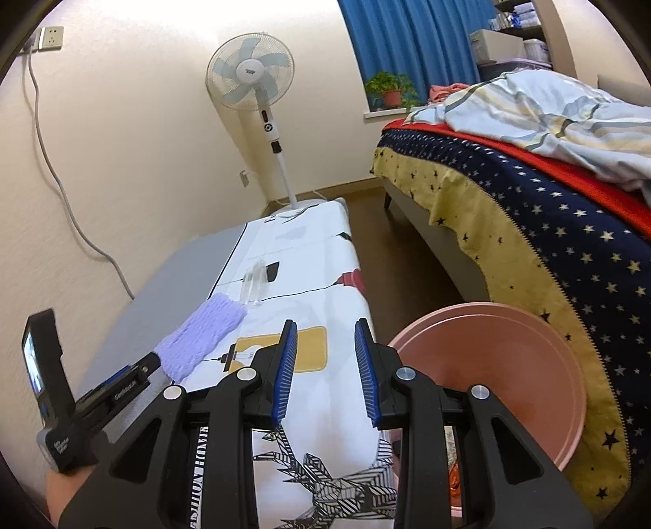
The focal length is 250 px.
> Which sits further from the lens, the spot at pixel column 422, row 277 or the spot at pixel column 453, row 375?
the spot at pixel column 422, row 277
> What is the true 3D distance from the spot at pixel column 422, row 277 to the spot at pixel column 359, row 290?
24.2 inches
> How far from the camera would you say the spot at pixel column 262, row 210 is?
58.2 inches
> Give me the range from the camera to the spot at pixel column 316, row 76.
45.3 inches
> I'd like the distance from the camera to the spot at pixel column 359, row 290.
12.0 inches
